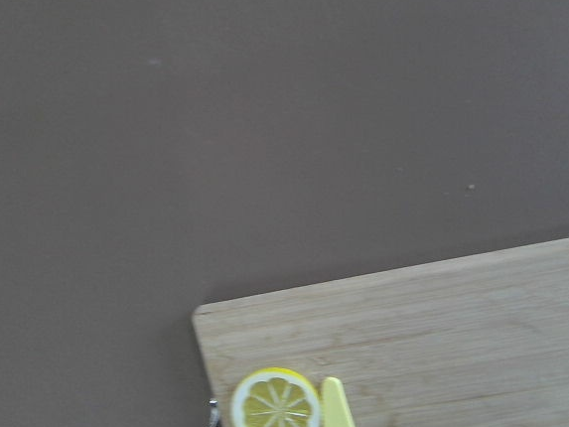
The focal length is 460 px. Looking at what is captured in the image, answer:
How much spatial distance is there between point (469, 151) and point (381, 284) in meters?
0.099

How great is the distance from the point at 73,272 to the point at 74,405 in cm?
9.9

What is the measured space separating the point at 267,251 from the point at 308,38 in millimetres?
137

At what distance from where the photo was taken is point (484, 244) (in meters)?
0.294

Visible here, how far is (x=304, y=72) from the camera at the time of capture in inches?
11.35

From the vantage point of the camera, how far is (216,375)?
300 millimetres

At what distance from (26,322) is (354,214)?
0.242 metres

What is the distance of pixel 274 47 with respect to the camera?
0.287 m

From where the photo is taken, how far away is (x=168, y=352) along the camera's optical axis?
32.0 centimetres

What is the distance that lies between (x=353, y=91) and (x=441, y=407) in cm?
20.7

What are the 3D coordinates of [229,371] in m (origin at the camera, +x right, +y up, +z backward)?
(-0.036, -0.103, -0.299)

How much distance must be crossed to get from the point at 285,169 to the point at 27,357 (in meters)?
0.230

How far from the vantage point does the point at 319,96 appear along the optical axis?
290 millimetres

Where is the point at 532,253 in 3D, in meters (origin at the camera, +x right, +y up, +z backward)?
(0.148, -0.024, -0.276)

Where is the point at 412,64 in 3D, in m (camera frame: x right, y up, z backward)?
(0.078, 0.091, -0.283)

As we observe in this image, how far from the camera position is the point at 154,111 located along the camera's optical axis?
0.298m

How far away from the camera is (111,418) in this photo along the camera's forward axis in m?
0.330

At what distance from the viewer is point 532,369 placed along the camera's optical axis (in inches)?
11.21
